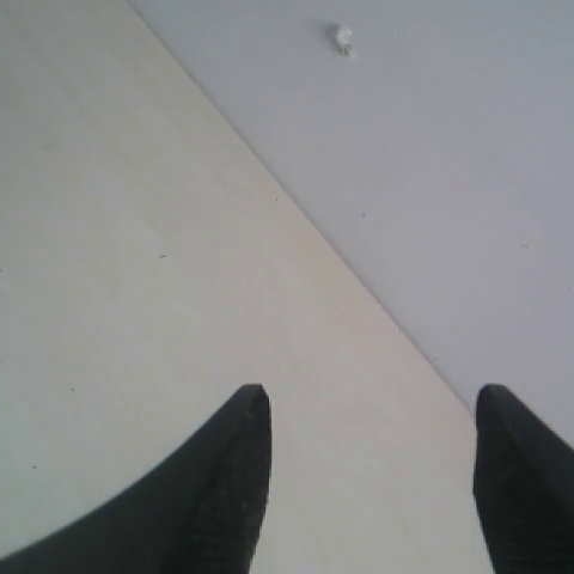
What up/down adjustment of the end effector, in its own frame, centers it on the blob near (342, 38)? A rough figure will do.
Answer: up by 7 cm
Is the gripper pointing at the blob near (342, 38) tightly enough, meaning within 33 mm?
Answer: no
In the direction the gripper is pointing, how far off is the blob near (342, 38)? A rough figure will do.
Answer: 30 cm
